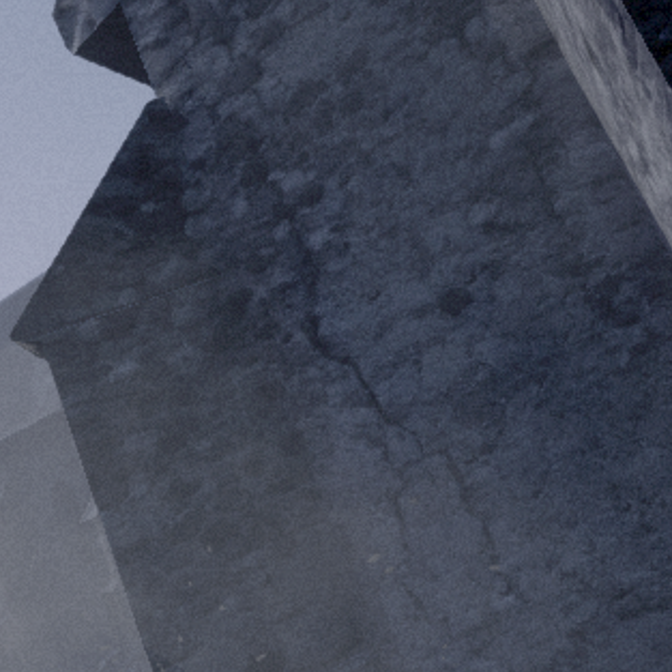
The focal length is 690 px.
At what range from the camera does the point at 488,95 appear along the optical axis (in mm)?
3733

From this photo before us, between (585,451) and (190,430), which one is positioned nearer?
(585,451)

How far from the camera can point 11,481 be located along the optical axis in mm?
21286

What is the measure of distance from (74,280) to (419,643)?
3.00 metres

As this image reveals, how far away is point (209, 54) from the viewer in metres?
4.49

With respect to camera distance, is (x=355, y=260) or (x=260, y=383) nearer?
(x=355, y=260)

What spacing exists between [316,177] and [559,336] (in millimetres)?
1723

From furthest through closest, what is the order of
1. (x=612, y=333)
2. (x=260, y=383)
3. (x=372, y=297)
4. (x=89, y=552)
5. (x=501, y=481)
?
(x=89, y=552), (x=260, y=383), (x=372, y=297), (x=501, y=481), (x=612, y=333)

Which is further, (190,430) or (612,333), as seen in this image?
(190,430)

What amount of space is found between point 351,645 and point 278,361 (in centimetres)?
174

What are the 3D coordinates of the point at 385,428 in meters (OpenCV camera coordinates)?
(0.29, 0.53, 4.08)

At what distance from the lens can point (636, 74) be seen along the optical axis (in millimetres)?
1418

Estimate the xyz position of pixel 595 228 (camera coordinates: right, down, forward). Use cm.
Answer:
(134, -56, 353)

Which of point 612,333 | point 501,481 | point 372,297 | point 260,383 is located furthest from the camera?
point 260,383

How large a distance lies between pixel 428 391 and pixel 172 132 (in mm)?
2448

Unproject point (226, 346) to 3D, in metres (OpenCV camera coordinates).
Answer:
(-0.70, 0.06, 4.40)

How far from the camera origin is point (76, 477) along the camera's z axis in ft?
66.2

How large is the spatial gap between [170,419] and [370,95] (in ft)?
7.58

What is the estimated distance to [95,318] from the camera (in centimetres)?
431

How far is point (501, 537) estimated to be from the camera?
382cm

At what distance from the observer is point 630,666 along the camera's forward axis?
356 centimetres

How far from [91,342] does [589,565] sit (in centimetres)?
312

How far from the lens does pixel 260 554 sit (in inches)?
165
